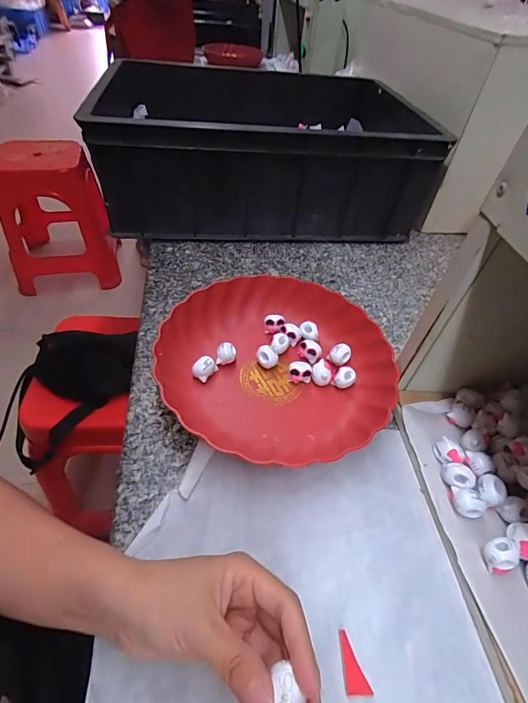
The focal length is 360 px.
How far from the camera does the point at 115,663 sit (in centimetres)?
24.0

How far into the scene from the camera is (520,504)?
30.6 centimetres

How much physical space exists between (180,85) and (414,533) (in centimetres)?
85.3

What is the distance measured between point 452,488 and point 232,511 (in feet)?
0.62

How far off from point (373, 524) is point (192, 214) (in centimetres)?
55.1

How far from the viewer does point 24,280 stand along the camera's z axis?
161.2 cm

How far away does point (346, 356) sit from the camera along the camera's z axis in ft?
1.38

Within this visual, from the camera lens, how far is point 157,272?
52.6cm

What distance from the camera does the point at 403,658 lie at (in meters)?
0.26

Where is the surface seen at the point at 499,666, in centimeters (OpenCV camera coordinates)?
(15.7, 21.0, 25.1)

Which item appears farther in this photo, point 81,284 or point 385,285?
point 81,284

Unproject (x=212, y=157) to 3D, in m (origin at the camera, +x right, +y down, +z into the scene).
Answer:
(-0.071, -0.272, 0.500)

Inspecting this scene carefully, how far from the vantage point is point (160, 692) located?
0.24 m

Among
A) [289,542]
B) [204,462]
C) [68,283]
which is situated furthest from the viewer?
[68,283]

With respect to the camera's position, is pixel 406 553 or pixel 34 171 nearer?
pixel 406 553

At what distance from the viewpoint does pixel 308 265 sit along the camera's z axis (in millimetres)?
573

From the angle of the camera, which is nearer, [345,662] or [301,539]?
[345,662]

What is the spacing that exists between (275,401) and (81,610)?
228 millimetres

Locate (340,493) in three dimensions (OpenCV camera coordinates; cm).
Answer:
(6.8, 12.5, 32.6)

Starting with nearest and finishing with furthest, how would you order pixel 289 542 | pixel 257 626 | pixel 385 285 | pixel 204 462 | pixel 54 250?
pixel 257 626
pixel 289 542
pixel 204 462
pixel 385 285
pixel 54 250

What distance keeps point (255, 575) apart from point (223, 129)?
49.2cm

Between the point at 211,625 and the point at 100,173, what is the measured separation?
0.55 metres

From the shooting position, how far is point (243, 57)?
159.1cm
